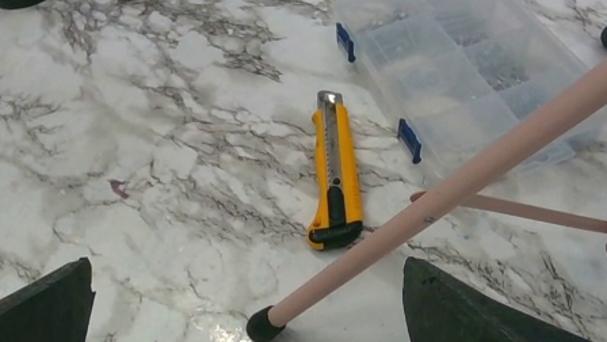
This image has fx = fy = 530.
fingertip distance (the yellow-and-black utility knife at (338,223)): 9in.
